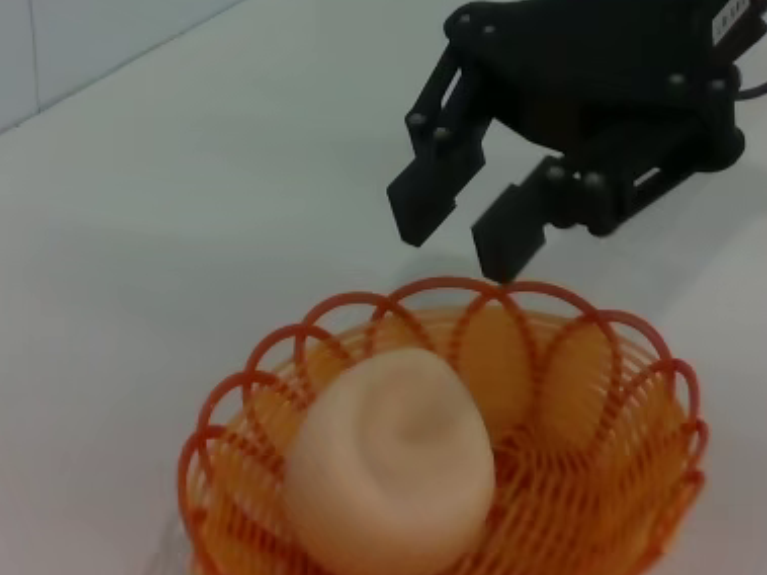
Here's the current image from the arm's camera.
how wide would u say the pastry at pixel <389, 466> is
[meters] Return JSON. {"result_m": 0.061}
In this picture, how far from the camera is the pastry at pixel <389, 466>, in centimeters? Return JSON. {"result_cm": 33.4}
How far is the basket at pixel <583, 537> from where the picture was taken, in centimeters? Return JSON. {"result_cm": 36.0}
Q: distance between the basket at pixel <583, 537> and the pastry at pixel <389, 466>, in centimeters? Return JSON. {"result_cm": 6.9}
